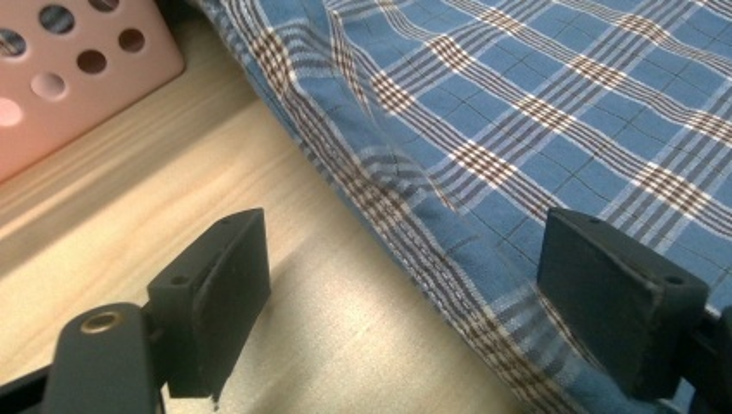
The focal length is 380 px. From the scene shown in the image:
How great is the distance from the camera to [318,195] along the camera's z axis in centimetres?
12.6

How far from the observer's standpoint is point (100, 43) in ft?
0.438

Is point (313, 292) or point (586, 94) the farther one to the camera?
point (586, 94)

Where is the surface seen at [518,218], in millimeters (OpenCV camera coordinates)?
(48, 3, 118)

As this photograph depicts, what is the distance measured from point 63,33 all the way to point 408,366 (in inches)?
6.16

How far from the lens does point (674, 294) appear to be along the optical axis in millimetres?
61

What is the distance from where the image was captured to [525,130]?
0.494 feet

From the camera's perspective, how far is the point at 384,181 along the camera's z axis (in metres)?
0.097

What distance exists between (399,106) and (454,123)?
0.024 m

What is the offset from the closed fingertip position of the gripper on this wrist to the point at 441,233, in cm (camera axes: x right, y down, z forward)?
(0.9, -0.1, -2.1)

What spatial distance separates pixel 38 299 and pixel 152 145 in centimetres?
6.2

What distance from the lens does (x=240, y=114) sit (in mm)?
152

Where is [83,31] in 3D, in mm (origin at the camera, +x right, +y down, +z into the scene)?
(-97, -60, 128)

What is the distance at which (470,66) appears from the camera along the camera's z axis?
0.170 meters

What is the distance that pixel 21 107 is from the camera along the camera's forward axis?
4.90 inches

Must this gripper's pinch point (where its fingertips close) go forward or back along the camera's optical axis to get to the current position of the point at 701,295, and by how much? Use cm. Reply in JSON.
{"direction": "back", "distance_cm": 5.3}

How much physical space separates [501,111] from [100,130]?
0.161m

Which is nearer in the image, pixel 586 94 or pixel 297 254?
pixel 297 254

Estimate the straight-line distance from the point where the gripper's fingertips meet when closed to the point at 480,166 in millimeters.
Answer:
50

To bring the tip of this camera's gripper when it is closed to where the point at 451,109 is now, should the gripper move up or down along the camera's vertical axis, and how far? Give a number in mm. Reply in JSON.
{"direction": "up", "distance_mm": 49}

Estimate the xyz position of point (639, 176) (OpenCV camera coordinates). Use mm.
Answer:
(100, -11, 136)

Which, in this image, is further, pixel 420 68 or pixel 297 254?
pixel 420 68

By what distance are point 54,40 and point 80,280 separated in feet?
0.260

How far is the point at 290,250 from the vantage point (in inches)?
4.55

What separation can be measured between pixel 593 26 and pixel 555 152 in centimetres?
8.4
